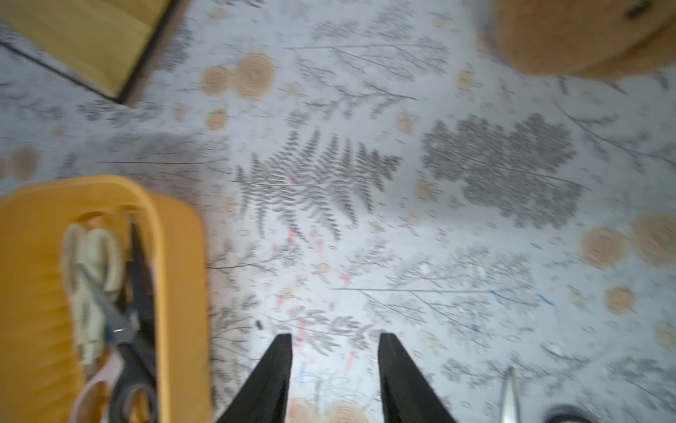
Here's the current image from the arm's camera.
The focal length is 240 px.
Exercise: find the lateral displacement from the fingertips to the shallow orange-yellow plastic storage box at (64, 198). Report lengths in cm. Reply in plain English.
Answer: The lateral shift required before the jaws line up with the shallow orange-yellow plastic storage box is 23.4 centimetres left.
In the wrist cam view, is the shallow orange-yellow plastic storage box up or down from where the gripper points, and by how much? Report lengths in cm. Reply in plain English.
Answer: Looking through the wrist camera, the vertical separation between the gripper's forward line and the shallow orange-yellow plastic storage box is 0.6 centimetres up.
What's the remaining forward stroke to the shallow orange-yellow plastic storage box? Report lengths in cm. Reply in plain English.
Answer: The gripper's remaining advance to be level with the shallow orange-yellow plastic storage box is 12.1 centimetres.
